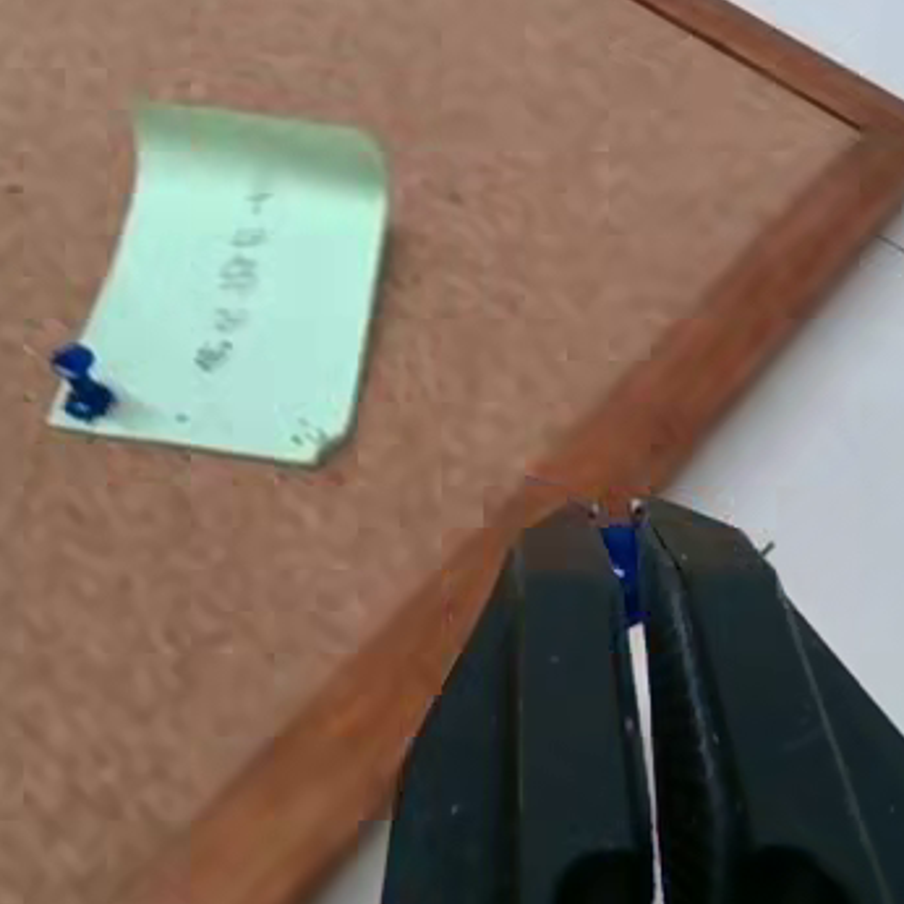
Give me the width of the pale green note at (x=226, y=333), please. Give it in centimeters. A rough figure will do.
about 5 centimeters
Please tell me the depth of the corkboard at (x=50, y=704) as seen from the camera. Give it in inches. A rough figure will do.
about 6 inches
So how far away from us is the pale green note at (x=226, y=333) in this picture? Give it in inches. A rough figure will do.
about 8 inches
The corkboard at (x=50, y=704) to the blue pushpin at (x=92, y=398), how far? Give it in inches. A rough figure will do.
about 2 inches
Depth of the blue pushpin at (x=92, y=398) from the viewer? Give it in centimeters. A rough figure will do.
about 18 centimeters
